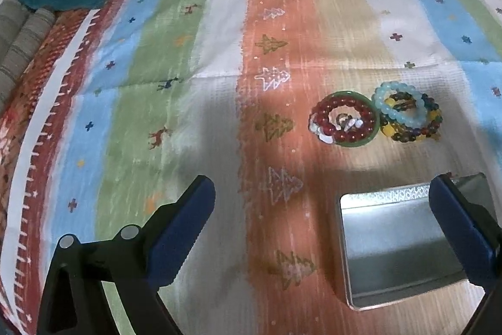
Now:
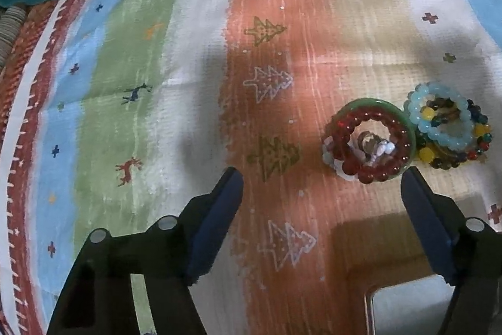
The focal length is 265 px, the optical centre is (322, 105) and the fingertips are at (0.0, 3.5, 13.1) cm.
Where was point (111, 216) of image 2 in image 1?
[138, 173]
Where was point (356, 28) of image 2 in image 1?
[338, 44]
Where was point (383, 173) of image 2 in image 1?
[352, 137]
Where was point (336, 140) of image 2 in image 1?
[320, 116]
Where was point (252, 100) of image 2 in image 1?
[261, 88]
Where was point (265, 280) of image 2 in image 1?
[263, 211]
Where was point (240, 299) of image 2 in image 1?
[242, 228]
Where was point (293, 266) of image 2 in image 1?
[285, 201]
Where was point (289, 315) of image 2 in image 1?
[279, 242]
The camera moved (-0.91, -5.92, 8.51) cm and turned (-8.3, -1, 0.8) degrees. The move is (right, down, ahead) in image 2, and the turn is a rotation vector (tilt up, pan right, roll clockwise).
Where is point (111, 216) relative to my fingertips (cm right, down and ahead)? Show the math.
In image 1: (138, 173)
Lens distortion: too large to triangulate
Depth: about 16.7 cm
Right of the camera: about -19.1 cm
Down from the camera: about 10.1 cm
From the fingertips = (right, down, depth) - fingertips = (-19.1, 10.1, 16.7) - (0.0, 3.5, 13.1) = (-19.1, 6.6, 3.6) cm
Between the fingers? no
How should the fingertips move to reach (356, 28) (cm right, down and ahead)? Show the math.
In image 1: (338, 44)
Lens distortion: small
With the camera's turn undone = (338, 44) rotated by (8.3, 1, -0.8) degrees = (342, 2)
Parallax in y = 2 - 28 = -26 px
Pixels from centre = 2 - 105 = -103 px
Depth = (focal length * move down - pixels from centre * move ahead) / parallax = (265 * (-5.92) - (-103) * 8.51) / (-26) = (-1568.8 - (-876.53)) / (-26) = -692.27 / (-26) = 26.6 cm
Right of the camera: about 3.6 cm
Down from the camera: about -8.0 cm
From the fingertips = (right, down, depth) - fingertips = (3.6, -8.0, 26.6) - (0.0, 3.5, 13.1) = (3.6, -11.5, 13.5) cm
Between the fingers? no
